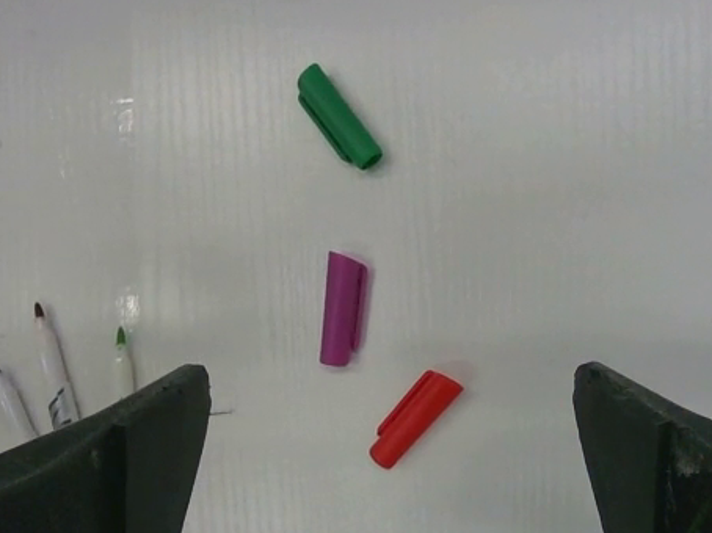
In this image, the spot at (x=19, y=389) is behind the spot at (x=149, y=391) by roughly 0.15 m.
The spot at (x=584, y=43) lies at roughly 0.21 m from the camera.
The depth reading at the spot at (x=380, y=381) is 0.23 m.
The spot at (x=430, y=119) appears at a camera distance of 0.23 m.
